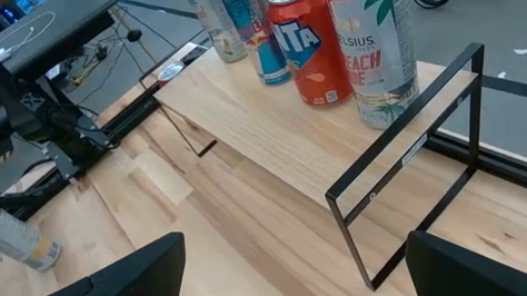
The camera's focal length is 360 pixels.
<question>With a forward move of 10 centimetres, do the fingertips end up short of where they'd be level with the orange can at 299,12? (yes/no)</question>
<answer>yes</answer>
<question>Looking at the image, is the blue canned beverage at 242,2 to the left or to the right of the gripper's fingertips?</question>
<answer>left</answer>
